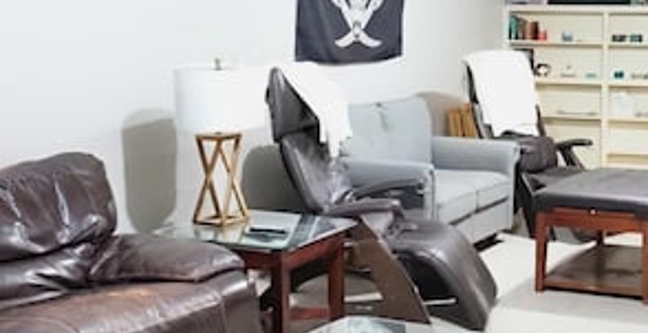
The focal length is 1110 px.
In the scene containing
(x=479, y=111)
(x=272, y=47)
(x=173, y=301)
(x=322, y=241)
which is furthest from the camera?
(x=479, y=111)

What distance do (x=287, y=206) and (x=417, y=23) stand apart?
203 cm

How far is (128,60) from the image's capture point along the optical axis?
16.0ft

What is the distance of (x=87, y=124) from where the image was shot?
4.66 metres

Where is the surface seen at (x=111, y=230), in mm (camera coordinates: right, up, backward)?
(-766, -232, -4092)

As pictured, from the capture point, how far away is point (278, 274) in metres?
4.13

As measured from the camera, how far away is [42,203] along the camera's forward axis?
3.86m

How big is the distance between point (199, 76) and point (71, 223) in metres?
0.84

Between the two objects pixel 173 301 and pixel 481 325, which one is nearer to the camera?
pixel 173 301

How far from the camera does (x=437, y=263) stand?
15.4ft

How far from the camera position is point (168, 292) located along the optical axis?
140 inches

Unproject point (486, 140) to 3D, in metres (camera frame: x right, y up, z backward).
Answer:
(1.06, 0.17, -7.21)

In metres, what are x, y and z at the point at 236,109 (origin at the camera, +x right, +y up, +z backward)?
(-0.34, 0.23, -4.46)

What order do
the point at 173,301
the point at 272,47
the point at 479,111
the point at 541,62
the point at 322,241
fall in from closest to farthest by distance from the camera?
the point at 173,301 < the point at 322,241 < the point at 272,47 < the point at 479,111 < the point at 541,62

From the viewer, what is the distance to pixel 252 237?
4.32 m

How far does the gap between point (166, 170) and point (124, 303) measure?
178 cm

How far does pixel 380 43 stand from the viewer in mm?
6945

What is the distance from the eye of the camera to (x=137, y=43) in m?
4.93

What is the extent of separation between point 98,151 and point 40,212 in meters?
0.94

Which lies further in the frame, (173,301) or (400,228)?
(400,228)

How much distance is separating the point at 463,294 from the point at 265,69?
1.30 m

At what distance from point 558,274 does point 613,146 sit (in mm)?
3446

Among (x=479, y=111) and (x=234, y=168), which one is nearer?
(x=234, y=168)
